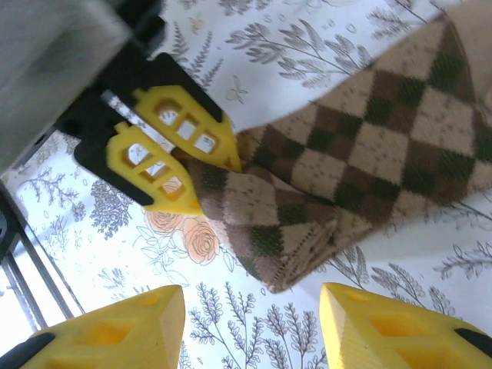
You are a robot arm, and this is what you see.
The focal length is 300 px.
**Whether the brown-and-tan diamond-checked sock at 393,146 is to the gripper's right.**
yes

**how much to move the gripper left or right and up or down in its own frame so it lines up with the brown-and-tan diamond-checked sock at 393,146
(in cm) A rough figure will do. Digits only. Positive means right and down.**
[7, -3]

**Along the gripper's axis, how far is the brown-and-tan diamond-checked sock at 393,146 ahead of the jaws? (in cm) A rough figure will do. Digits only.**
6

